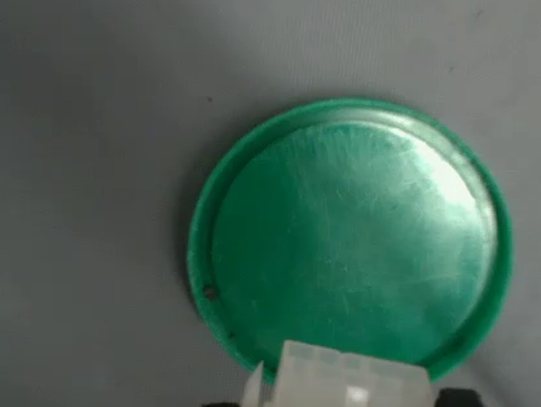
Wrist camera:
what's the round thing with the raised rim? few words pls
a green lid or shallow dish
What's the distance from my viewpoint to the green lid at (352,239)? I need it in millimetres.
213 millimetres
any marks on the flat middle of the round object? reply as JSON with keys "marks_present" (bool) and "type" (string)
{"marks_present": true, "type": "fine scratches"}
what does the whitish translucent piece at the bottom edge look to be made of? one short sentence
It looks like translucent plastic or a similar rubbery material.
how far is the green lid at (352,239) from pixel (232,78) in real life
I need it in millimetres.
53 millimetres
